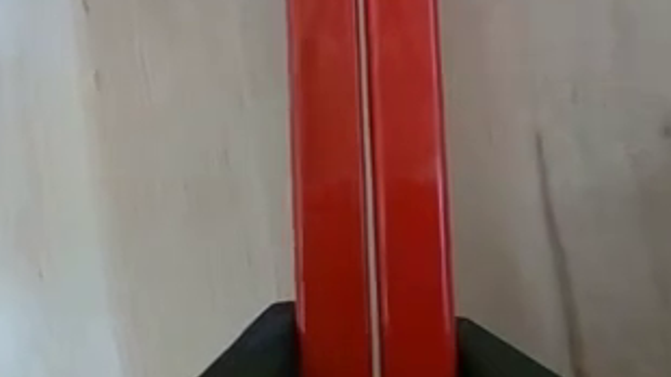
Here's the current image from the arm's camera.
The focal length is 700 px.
- Which of the point at 334,265 and the point at 31,11 is at the front, depth-wise?
Options: the point at 31,11 | the point at 334,265
- the point at 334,265
- What is the true 3D distance from the point at 330,122 to the point at 273,50?
Options: 231 mm | 52 mm | 109 mm
- 52 mm
- Out of the point at 369,354 and the point at 609,254, which one is the farther away?
Options: the point at 369,354 | the point at 609,254
- the point at 609,254
- Which one's nearer, the point at 330,122 or the point at 273,50?
Options: the point at 273,50 | the point at 330,122
- the point at 330,122
- How far off is the point at 221,27 from whoever took this picture?
Options: 231 mm | 143 mm
- 143 mm
